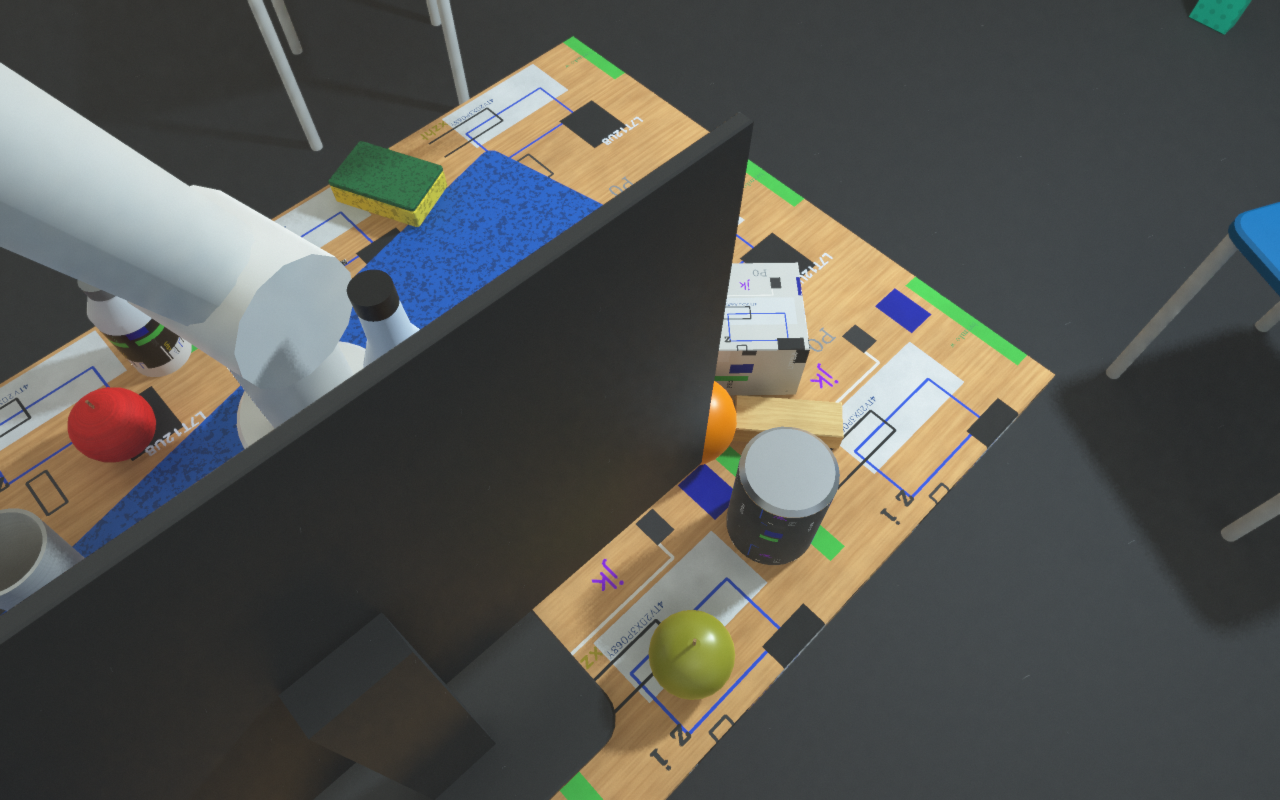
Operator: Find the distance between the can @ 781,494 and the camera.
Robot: 61.6 cm
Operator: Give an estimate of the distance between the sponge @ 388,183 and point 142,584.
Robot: 67.5 cm
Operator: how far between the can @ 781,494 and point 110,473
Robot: 57.5 cm
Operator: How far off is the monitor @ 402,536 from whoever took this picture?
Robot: 36.8 cm
